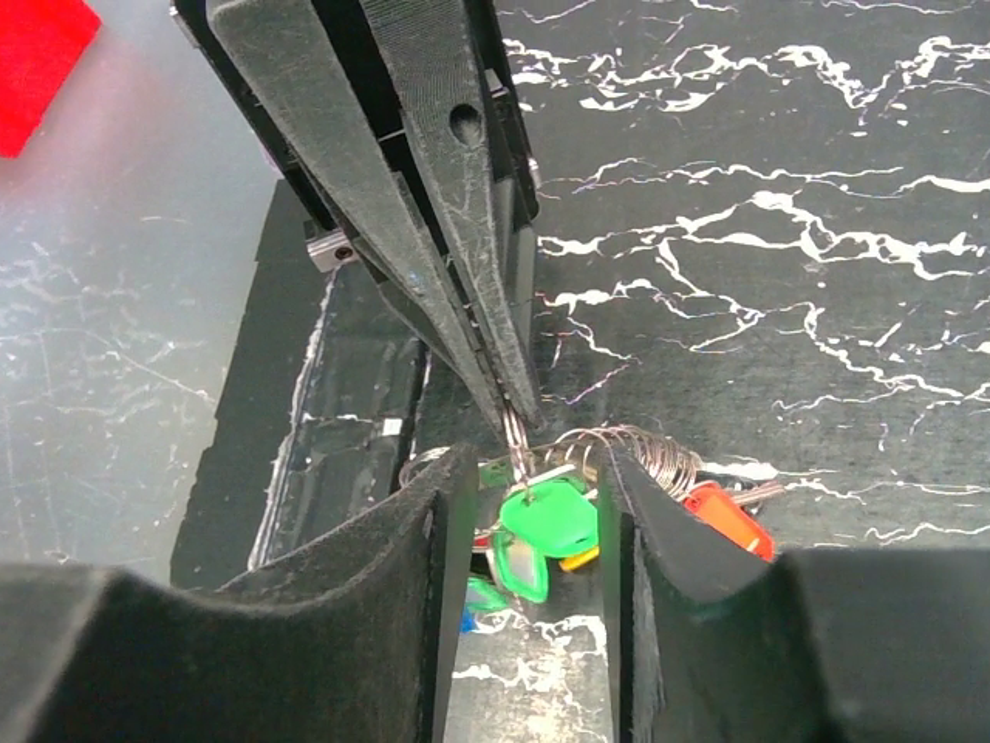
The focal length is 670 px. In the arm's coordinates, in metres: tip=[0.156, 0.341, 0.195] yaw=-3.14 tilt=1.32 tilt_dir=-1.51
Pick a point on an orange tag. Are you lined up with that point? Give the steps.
Orange tag: pixel (710, 499)
Spot straight below the gripper: (627, 578)
Offset right in the image ≈ 0.040 m
Offset up in the image ≈ 0.027 m
Image right, in the arm's axes = (cos(yaw), sin(yaw)) = (cos(-3.14), sin(-3.14)) = (-1.000, -0.002)
Image up, in the arm's axes = (-sin(yaw), cos(yaw)) = (0.002, -1.000)
Move = offset right × image right + offset up × image up = 0.040 × (-1.000, -0.002) + 0.027 × (0.002, -1.000) = (-0.040, -0.027) m
Goal = tip + move = (0.156, 0.341) + (-0.040, -0.027) = (0.116, 0.314) m
Distance to move = √((-0.040)² + (-0.027)²) = 0.048 m
Lined up (within 0.02 m)? 0.048 ≥ 0.02, so no
